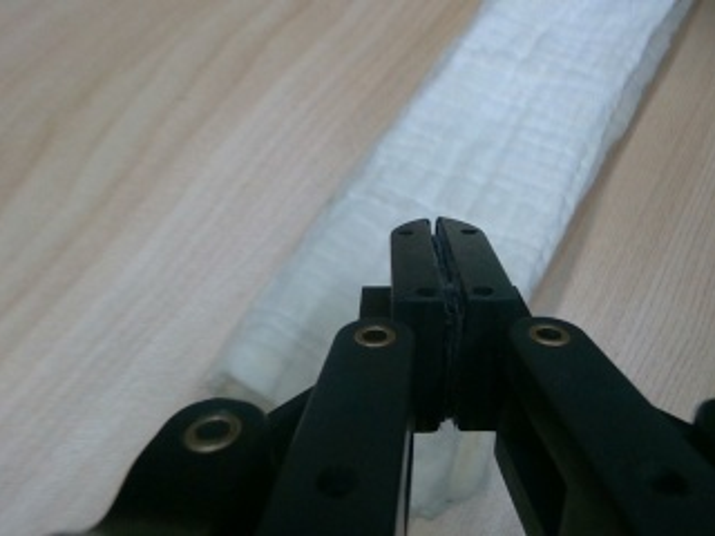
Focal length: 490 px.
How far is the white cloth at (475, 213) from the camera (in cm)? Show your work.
Actual span ≈ 7.6 cm
Endpoints: (381, 140), (543, 266)
Apparent span = sqrt((543 - 381)^2 + (266 - 140)^2) = 205 px
Depth = focal length * actual span / apparent span = 490 * 7.6 / 205 = 18.2 cm
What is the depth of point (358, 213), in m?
0.171
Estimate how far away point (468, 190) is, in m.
0.178
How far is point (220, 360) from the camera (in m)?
0.146
